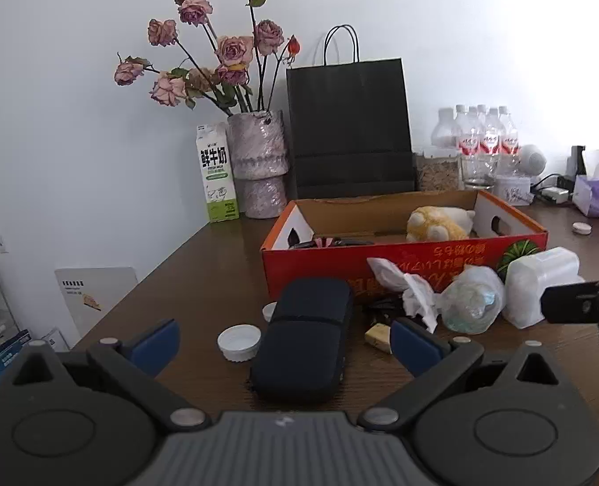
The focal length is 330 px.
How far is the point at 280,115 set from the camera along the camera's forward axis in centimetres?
69.7

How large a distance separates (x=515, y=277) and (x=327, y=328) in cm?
18.7

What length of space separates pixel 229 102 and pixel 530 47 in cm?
80.5

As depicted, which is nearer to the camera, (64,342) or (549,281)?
(549,281)

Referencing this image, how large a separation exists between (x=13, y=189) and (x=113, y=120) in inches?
24.70

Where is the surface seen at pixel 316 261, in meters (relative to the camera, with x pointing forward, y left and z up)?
(0.343, -0.018, -0.019)

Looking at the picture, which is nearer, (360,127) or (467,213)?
(467,213)

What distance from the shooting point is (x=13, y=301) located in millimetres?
1155

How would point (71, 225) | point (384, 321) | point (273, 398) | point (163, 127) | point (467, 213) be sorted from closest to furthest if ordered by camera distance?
point (273, 398) → point (384, 321) → point (467, 213) → point (163, 127) → point (71, 225)

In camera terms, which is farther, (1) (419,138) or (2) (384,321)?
(1) (419,138)

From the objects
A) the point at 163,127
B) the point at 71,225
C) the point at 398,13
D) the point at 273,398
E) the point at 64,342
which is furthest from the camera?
the point at 64,342

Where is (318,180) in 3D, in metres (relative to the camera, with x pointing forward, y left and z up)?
(0.707, -0.042, 0.135)

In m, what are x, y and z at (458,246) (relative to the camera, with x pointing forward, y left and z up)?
(0.315, -0.165, -0.004)

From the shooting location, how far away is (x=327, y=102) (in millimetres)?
656

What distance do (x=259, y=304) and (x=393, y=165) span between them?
1.460 feet

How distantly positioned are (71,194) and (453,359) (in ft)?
3.894

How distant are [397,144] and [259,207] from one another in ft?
1.106

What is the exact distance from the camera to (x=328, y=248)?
13.25 inches

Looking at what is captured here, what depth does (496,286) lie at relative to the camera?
26.2cm

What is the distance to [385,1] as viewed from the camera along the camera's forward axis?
2.067 feet

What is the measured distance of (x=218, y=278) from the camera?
0.473 m

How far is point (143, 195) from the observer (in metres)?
0.890

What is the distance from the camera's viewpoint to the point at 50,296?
109.6 centimetres
